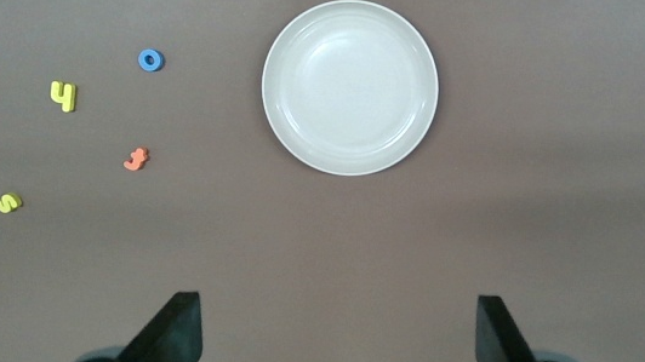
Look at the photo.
The range from the camera to the plate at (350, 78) is 54.5 cm.
In the wrist camera image, the vertical offset of the plate from the gripper's pointing line is 8.1 cm up.
